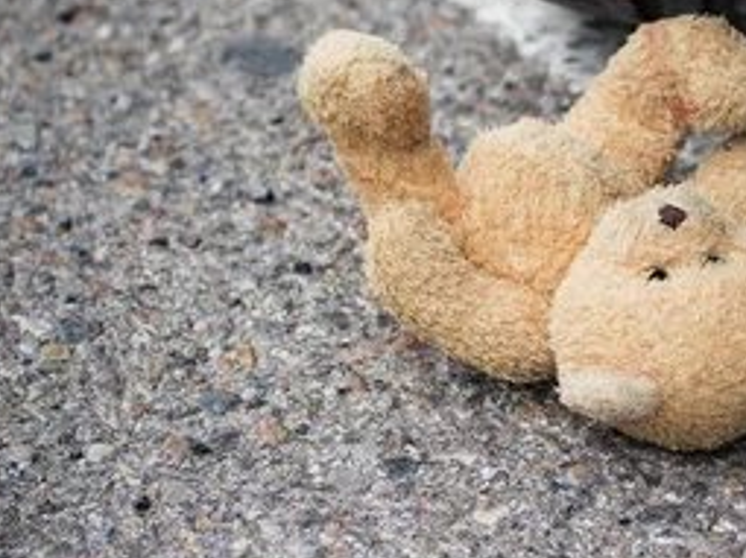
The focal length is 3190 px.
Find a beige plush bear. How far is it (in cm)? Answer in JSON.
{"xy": [589, 235], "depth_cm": 94.3}
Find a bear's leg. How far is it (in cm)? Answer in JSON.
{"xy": [674, 94], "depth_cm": 100.0}
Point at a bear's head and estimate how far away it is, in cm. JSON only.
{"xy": [686, 325], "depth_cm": 90.2}
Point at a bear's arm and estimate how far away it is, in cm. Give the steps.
Position in the image: (457, 296)
Edge pixels: (370, 223), (551, 375)
Span in the image = √((551 - 370)² + (375 - 223)²) = 236 px
Actual span ≈ 7.0 cm
Depth = focal length × actual span / span in the image = 3190 × 7.0 / 236 = 94.6 cm
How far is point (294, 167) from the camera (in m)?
1.066
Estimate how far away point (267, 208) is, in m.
1.045
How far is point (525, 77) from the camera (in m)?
1.107
